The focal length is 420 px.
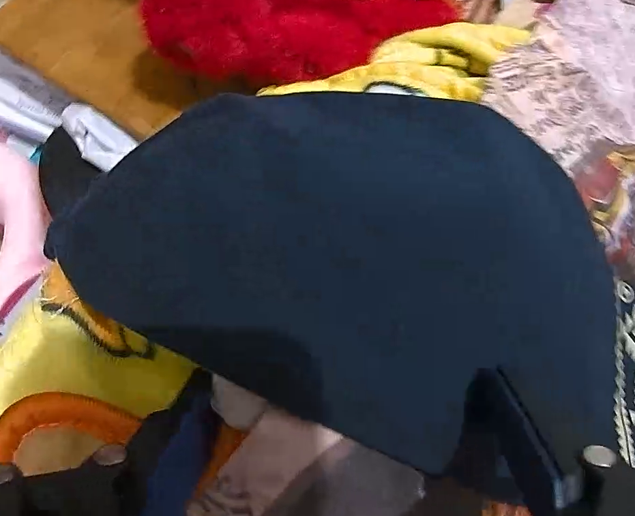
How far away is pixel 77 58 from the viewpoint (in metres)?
0.268

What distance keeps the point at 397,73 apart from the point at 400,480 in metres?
0.185

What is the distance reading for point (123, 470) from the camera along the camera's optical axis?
6.8 centimetres

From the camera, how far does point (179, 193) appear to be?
11.7 cm

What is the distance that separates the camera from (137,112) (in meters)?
0.267

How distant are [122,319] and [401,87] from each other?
0.533ft

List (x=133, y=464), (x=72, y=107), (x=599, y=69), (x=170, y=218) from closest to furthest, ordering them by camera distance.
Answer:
(x=133, y=464), (x=170, y=218), (x=72, y=107), (x=599, y=69)

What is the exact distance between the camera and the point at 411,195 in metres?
0.119

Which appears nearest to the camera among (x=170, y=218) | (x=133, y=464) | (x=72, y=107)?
(x=133, y=464)

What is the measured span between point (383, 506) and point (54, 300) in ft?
0.370

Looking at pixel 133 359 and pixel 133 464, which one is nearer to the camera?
pixel 133 464

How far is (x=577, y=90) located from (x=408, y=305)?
25.2 centimetres

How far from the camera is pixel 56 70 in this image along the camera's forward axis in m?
0.262

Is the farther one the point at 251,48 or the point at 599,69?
the point at 599,69

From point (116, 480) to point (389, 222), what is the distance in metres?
0.093

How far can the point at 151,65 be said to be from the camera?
27.8 centimetres

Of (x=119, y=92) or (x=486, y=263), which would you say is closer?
(x=486, y=263)

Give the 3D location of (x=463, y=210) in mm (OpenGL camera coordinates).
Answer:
(44, 15, -120)

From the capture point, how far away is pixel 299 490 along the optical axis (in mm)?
88

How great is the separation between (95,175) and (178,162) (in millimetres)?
174

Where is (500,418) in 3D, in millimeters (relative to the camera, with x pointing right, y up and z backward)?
(42, -38, -87)

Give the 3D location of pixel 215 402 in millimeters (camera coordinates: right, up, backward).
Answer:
(-25, -34, -95)

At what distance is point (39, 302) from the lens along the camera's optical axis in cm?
11.3
